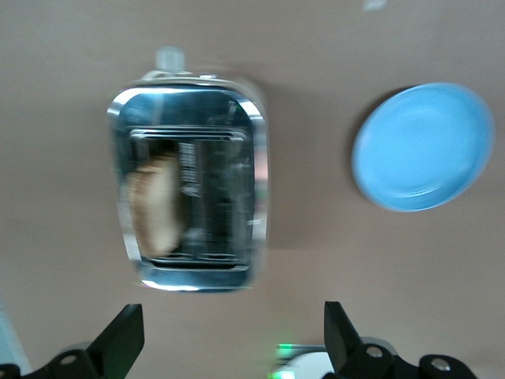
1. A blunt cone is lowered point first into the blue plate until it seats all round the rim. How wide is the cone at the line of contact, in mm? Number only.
189
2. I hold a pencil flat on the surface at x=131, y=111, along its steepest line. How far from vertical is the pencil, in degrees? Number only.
87
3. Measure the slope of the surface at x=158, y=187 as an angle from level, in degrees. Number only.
75
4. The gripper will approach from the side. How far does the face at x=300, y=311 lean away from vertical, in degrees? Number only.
90
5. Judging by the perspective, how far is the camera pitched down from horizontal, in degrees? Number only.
68
